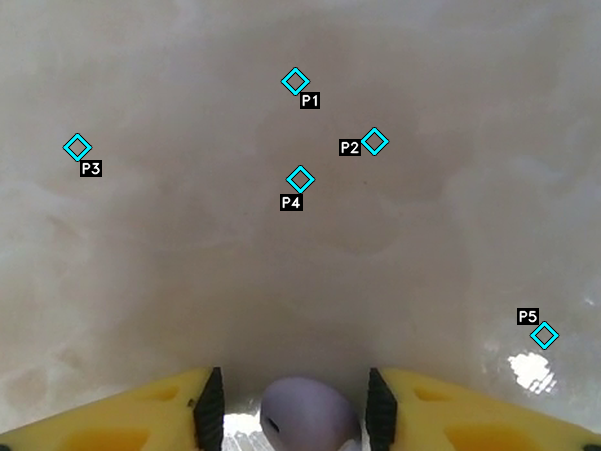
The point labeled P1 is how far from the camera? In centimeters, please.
~8.1 cm
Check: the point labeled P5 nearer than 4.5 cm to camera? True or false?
false
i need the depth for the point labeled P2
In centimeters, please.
~8.3 cm
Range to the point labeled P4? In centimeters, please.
~8.5 cm
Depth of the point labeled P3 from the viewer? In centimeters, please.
~8.5 cm
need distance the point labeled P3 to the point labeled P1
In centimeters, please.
~3.9 cm
